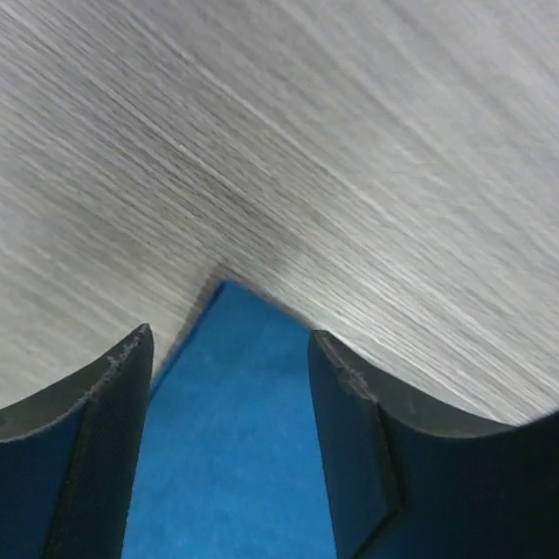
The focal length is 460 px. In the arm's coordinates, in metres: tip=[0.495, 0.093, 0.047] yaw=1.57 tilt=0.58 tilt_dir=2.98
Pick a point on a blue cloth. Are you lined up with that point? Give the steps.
Blue cloth: pixel (228, 482)
Going straight down, the gripper lands at: (226, 305)
Error right in the image ≈ 0.001 m
Error up in the image ≈ -0.086 m
Image right, in the arm's axes = (cos(yaw), sin(yaw)) = (cos(1.57), sin(1.57)) = (0.001, 1.000)
Image up, in the arm's axes = (-sin(yaw), cos(yaw)) = (-1.000, 0.001)
Move = error right × image right + error up × image up = 0.001 × (0.001, 1.000) + (-0.086) × (-1.000, 0.001) = (0.086, 0.001) m
Goal = tip + move = (0.495, 0.093) + (0.086, 0.001) = (0.581, 0.094) m
Distance to move = √(0.086² + 0.001²) = 0.086 m
Lined up (within 0.02 m)? 0.086 ≥ 0.02, so no
